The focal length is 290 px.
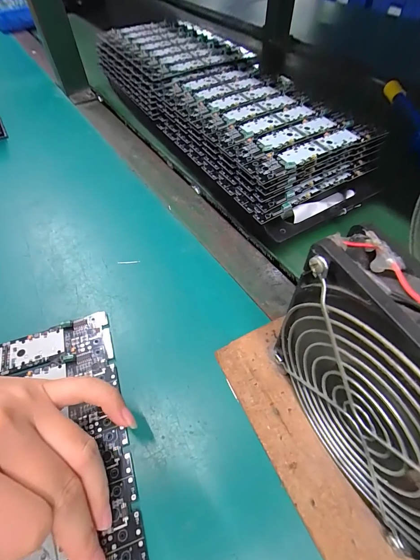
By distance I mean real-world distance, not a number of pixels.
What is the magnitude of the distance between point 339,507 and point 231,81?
0.411 meters

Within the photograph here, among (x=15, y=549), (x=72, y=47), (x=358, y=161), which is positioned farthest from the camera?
(x=72, y=47)

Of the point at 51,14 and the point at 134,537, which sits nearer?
the point at 134,537

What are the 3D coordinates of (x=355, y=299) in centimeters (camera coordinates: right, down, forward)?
(5.2, 0.7, 10.4)

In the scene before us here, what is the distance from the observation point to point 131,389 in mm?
202

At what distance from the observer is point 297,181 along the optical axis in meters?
0.256

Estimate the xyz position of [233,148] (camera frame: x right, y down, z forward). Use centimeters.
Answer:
(2.1, -12.0, 26.4)

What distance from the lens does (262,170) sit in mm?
241

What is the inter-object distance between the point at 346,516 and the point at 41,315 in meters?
0.245

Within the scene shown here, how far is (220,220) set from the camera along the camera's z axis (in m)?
0.300

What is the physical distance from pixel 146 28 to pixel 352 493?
634mm

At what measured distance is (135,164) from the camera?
14.51 inches

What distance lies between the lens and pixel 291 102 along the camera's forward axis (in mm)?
312

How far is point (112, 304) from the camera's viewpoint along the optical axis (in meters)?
0.244

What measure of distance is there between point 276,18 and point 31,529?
832mm

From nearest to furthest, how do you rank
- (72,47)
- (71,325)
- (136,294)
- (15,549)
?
(15,549) < (71,325) < (136,294) < (72,47)

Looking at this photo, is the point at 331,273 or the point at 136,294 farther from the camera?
the point at 136,294

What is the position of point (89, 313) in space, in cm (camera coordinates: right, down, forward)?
(-9.9, 2.7, 23.8)

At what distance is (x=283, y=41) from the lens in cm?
62.9

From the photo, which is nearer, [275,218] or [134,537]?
[134,537]

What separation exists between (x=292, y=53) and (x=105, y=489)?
0.812 m

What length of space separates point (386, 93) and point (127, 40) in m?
0.393

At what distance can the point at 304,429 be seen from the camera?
7.19 inches
